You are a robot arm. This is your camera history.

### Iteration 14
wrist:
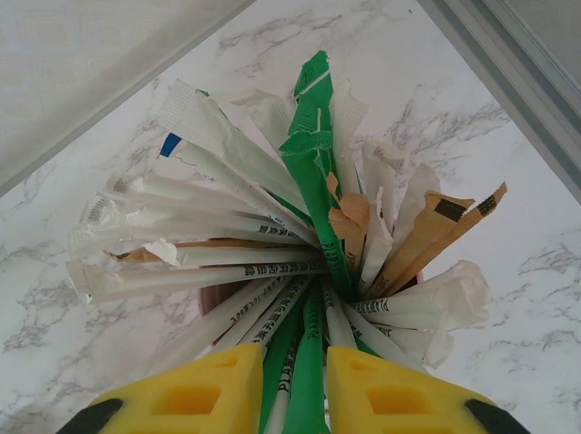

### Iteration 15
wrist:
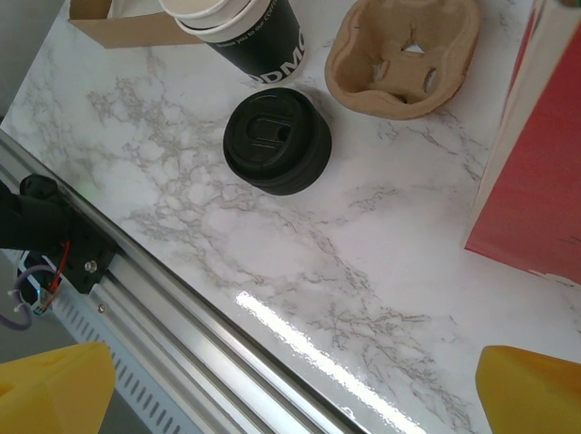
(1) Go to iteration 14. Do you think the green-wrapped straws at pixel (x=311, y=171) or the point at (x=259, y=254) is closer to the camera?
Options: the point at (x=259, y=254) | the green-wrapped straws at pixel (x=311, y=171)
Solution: the green-wrapped straws at pixel (x=311, y=171)
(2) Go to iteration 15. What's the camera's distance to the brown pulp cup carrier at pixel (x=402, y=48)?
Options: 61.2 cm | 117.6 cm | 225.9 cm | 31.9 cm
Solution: 31.9 cm
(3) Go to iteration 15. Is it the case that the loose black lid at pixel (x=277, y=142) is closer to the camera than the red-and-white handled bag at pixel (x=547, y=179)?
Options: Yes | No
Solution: No
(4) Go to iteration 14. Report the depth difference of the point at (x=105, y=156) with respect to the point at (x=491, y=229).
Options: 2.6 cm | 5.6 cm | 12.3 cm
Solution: 12.3 cm
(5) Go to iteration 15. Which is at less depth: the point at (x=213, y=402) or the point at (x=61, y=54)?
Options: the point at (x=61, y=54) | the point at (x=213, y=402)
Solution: the point at (x=213, y=402)
